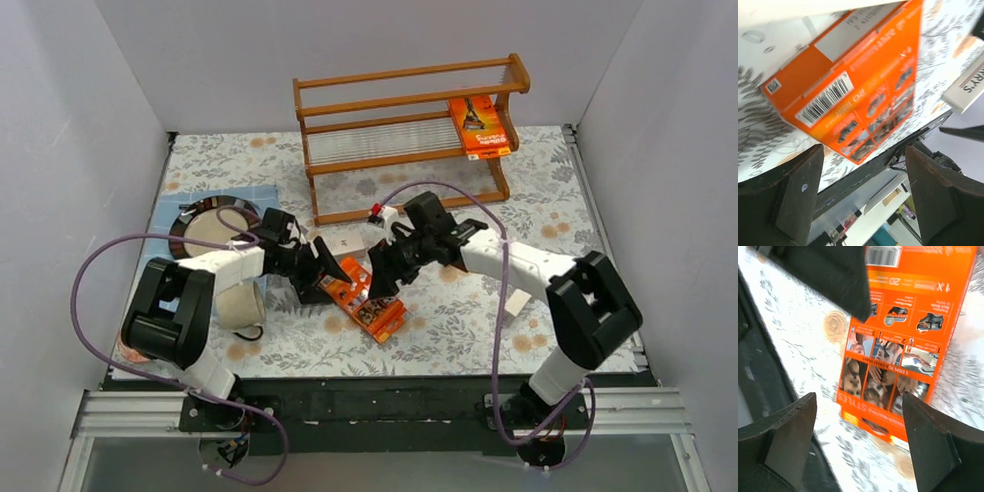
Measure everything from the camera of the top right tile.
(1) What's the horizontal offset of the slim white rectangular box at (980, 77) from the tool tip in this view?
Solution: right: 24.2 centimeters
(2) Is the separation between the flat bright-orange cardboard razor pack at (859, 92) and the tool tip below 9 centimeters?
Solution: yes
(3) In gripper-forward terms, how far away is the slim white rectangular box at (980, 77) from the tips?
Solution: 26.8 centimeters
